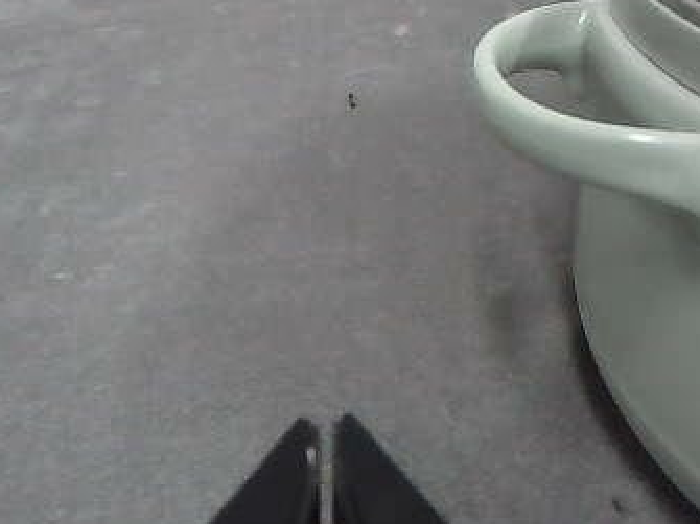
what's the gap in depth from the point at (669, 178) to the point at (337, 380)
0.141 meters

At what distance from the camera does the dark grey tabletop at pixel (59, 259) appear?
0.386 meters

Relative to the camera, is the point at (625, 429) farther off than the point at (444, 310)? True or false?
False

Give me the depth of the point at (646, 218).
0.207 meters

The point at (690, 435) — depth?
0.219 meters

